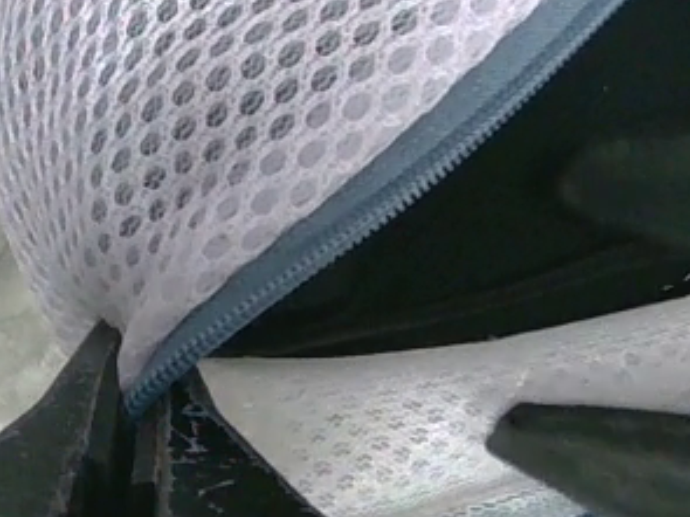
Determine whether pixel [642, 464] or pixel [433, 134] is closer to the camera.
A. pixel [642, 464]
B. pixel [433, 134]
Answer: B
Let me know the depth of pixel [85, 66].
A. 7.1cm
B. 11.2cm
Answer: B
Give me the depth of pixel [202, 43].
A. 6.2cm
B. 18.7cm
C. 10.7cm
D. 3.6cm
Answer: C
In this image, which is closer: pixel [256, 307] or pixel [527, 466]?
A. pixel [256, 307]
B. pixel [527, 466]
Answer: A
